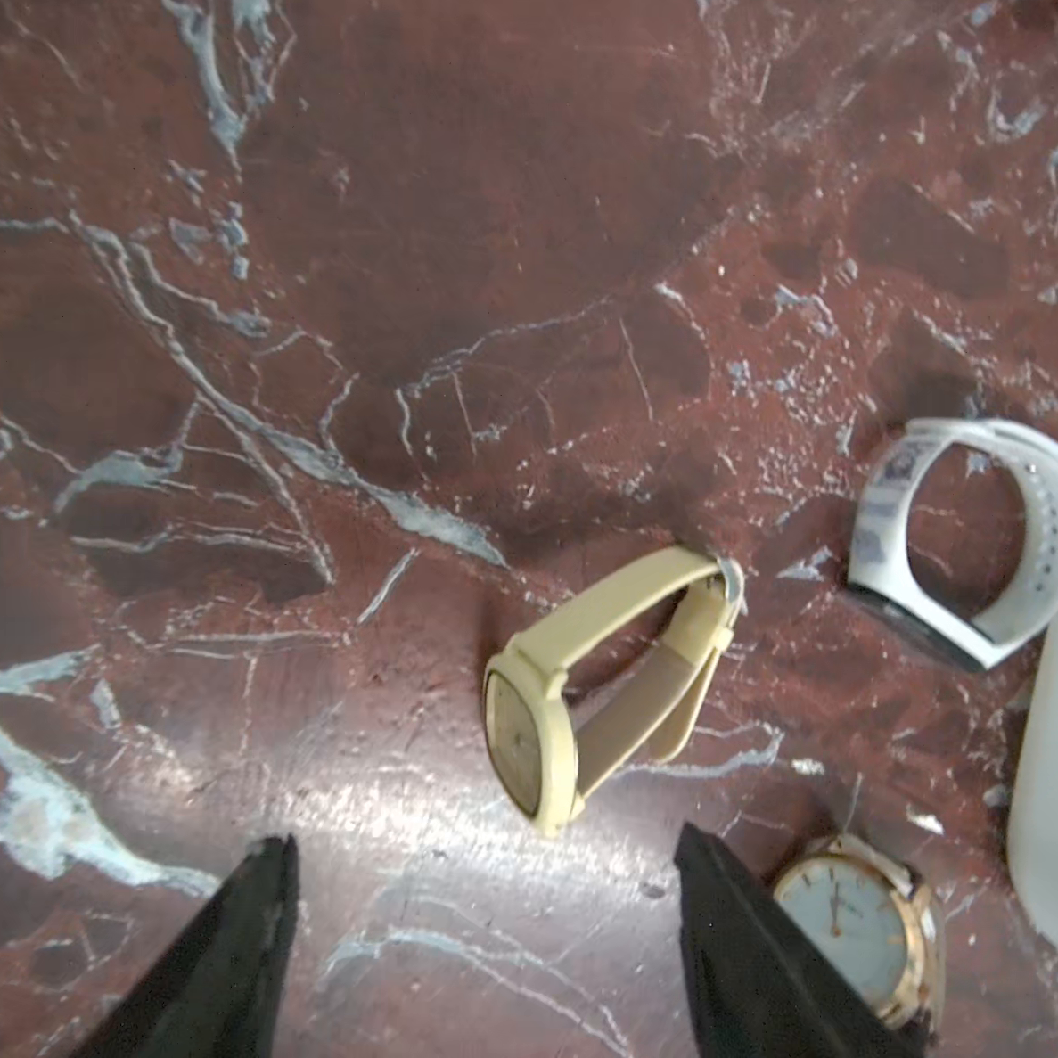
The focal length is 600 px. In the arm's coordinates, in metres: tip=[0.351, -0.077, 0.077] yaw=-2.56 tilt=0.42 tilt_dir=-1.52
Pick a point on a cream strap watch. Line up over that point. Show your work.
Cream strap watch: at (516, 738)
Where the gripper would land: (434, 702)
Offset right in the image: about 0.016 m
Offset up in the image: about -0.001 m
Image right, in the arm's axes = (cos(yaw), sin(yaw)) = (cos(-2.56), sin(-2.56)) = (-0.836, -0.549)
Image up, in the arm's axes = (-sin(yaw), cos(yaw)) = (0.549, -0.836)
Move = offset right * image right + offset up * image up = 0.016 * (-0.836, -0.549) + (-0.001) * (0.549, -0.836) = (-0.014, -0.008) m
Goal = tip + move = (0.351, -0.077) + (-0.014, -0.008) = (0.337, -0.085) m
Distance to move = sqrt((-0.014)^2 + (-0.008)^2) = 0.016 m
Lined up already (within 0.02 m)? 0.016 < 0.02, so yes
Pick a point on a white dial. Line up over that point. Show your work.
White dial: at (845, 934)
Where the gripper would land: (434, 702)
Offset right in the image: about 0.106 m
Offset up in the image: about -0.060 m
Image right, in the arm's axes = (cos(yaw), sin(yaw)) = (cos(-2.56), sin(-2.56)) = (-0.836, -0.549)
Image up, in the arm's axes = (-sin(yaw), cos(yaw)) = (0.549, -0.836)
Move = offset right * image right + offset up * image up = 0.106 * (-0.836, -0.549) + (-0.060) * (0.549, -0.836) = (-0.122, -0.008) m
Goal = tip + move = (0.351, -0.077) + (-0.122, -0.008) = (0.229, -0.085) m
Distance to move = sqrt((-0.122)^2 + (-0.008)^2) = 0.122 m
Lined up already (within 0.02 m)? 0.122 >= 0.02, so no
